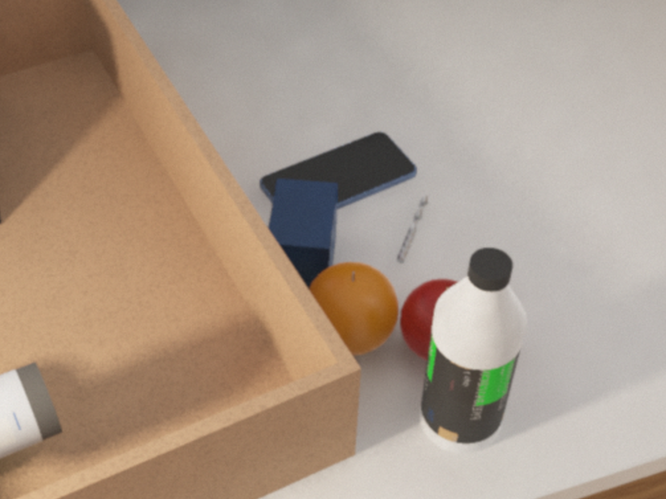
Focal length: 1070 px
| the spot at pixel x=16, y=491 observed depth (millimeters) | 826 |
| the spot at pixel x=323, y=363 observed depth (millimeters) | 805 |
| distance camera to the spot at pixel x=536, y=310 (millimeters) | 960 |
| the spot at pixel x=3, y=73 camera range (millimeters) | 1157 |
| deeper object, the spot at pixel x=154, y=450 vs the spot at pixel x=232, y=261 | spot at pixel x=232, y=261 |
